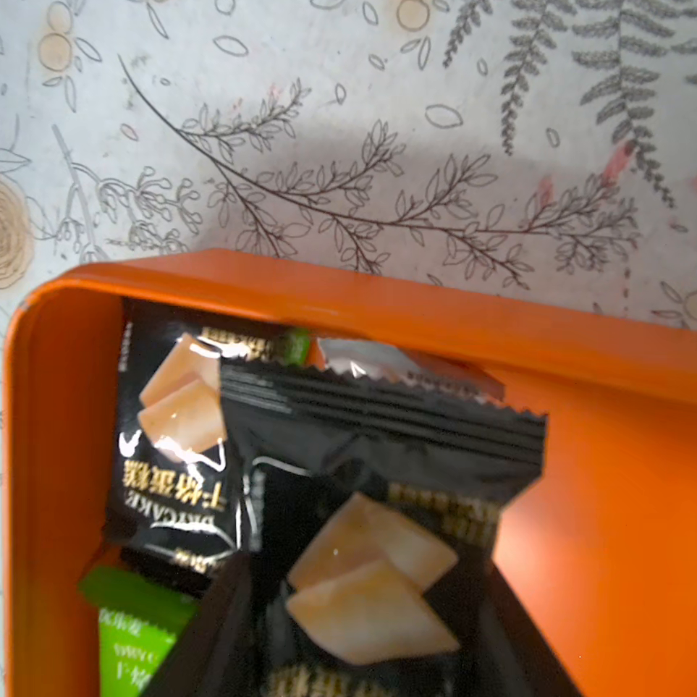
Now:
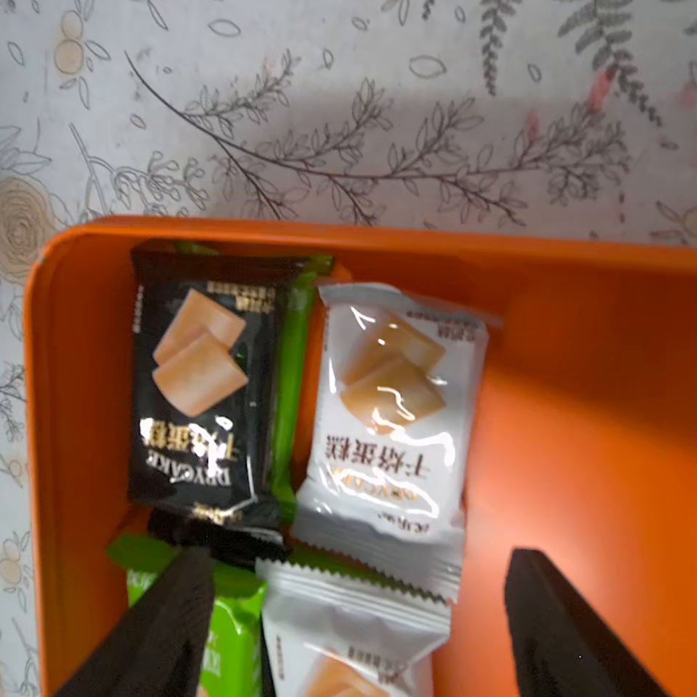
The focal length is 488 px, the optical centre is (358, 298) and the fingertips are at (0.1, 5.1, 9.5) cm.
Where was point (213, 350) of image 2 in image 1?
[204, 397]
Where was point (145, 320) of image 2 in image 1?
[131, 358]
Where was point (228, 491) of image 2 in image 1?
[211, 540]
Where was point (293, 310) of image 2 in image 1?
[290, 357]
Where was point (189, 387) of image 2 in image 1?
[177, 432]
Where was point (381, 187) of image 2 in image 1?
[386, 233]
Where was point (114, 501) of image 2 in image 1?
[89, 533]
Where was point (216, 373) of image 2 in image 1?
[206, 420]
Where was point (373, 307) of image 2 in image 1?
[372, 365]
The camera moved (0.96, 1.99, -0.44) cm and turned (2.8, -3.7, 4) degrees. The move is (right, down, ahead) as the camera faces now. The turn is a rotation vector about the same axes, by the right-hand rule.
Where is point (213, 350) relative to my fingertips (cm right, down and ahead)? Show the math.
In image 1: (204, 397)
Lens distortion: small
Corrected for the turn = (204, 397) rotated by (-2.8, 3.7, -4) degrees = (244, 430)
Disparity in y = 430 - 350 = 80 px
Pixels from centre = 430 - 298 = 132 px
Depth = (focal length · move down - pixels from centre · move ahead) / disparity = (488 · 1.99 - 132 · (-0.44)) / 80 = (971.12 - (-58.08)) / 80 = 1029.2 / 80 = 12.9 cm
Right of the camera = (x - centre x) · depth / focal length = (213 - 358) · 12.9 / 488 = -3.8 cm
Down from the camera = (y - centre y) · depth / focal length = (350 - 298) · 12.9 / 488 = 1.4 cm
Offset = (right, down, depth) - fingertips = (-3.8, 1.4, 12.9) - (0.1, 5.1, 9.5) = (-3.9, -3.7, 3.4) cm
If I closed now, would that point be between the fingertips? no
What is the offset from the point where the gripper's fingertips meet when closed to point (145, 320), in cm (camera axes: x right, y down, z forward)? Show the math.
In image 1: (131, 358)
Lens distortion: small
Corrected for the turn = (131, 358) rotated by (-2.8, 3.7, -4) degrees = (172, 395)
Disparity in y = 395 - 320 = 75 px
Pixels from centre = 395 - 298 = 97 px
Depth = (focal length · move down - pixels from centre · move ahead) / disparity = (488 · 1.99 - 97 · (-0.44)) / 75 = (971.12 - (-42.68)) / 75 = 1013.8 / 75 = 13.5 cm
Right of the camera = (x - centre x) · depth / focal length = (145 - 358) · 13.5 / 488 = -5.9 cm
Down from the camera = (y - centre y) · depth / focal length = (320 - 298) · 13.5 / 488 = 0.6 cm
Offset = (right, down, depth) - fingertips = (-5.9, 0.6, 13.5) - (0.1, 5.1, 9.5) = (-6.0, -4.5, 4.0) cm
If I closed now, would that point be between the fingertips? no
